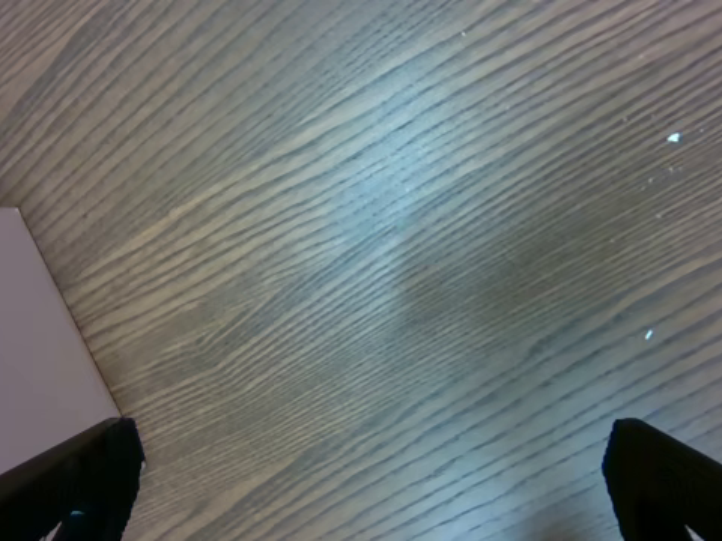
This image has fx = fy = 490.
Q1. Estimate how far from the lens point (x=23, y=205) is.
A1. About 12.1in.

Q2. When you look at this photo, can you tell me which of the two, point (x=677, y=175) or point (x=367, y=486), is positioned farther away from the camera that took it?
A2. Point (x=367, y=486).

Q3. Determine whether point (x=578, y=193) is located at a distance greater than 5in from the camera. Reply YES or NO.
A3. YES.

